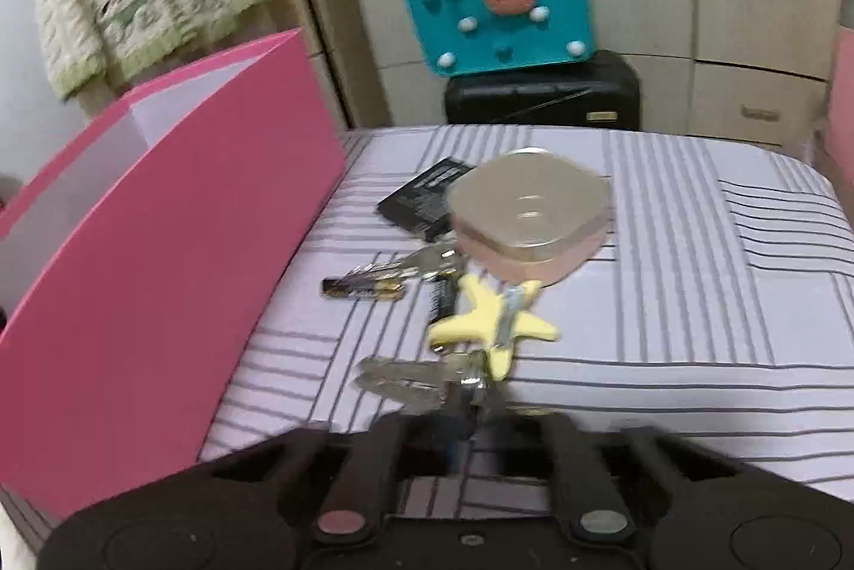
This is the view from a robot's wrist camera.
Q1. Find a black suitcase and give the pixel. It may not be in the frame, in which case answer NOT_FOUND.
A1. column 542, row 92

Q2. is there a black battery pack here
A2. yes

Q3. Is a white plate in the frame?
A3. no

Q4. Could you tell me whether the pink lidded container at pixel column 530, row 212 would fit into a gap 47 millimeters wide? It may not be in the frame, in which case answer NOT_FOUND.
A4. no

